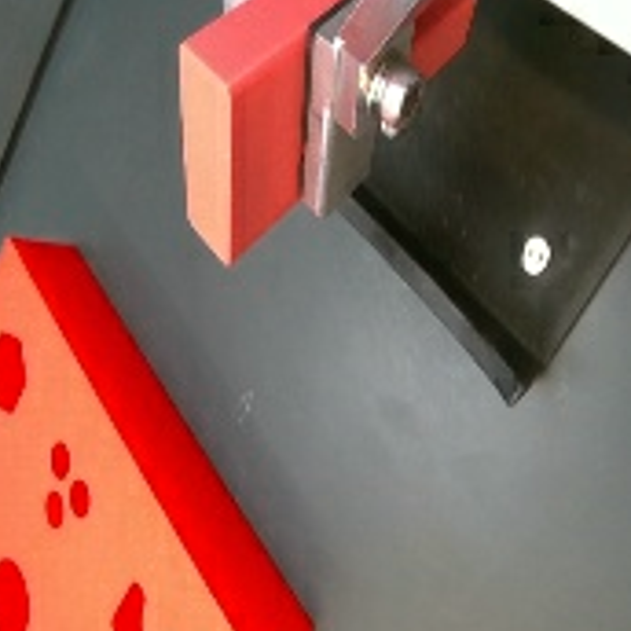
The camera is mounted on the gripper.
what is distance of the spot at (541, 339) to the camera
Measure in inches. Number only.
9.3
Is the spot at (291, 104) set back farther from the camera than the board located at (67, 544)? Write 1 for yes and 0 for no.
0
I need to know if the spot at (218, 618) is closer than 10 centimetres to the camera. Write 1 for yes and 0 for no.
0
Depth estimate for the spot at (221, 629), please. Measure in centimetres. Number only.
25.2
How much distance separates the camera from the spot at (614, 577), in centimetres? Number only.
23.4
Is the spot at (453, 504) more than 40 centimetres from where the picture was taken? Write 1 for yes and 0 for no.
0
